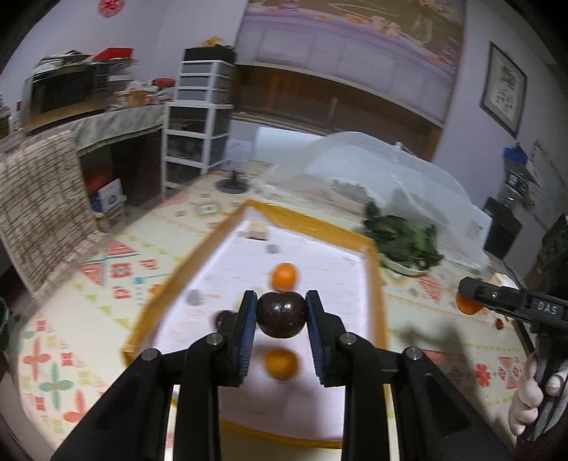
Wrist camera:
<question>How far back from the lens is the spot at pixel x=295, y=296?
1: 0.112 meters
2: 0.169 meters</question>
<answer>1: 0.112 meters</answer>
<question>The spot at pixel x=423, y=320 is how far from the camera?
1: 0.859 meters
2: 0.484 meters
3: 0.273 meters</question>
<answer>3: 0.273 meters</answer>
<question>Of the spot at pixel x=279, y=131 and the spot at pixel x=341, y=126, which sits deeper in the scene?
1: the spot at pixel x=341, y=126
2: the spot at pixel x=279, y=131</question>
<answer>1: the spot at pixel x=341, y=126</answer>
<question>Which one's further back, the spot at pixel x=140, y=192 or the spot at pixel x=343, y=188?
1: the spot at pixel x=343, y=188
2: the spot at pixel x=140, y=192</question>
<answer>2: the spot at pixel x=140, y=192</answer>
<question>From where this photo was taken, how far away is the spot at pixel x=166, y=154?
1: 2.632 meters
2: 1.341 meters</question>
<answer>2: 1.341 meters</answer>
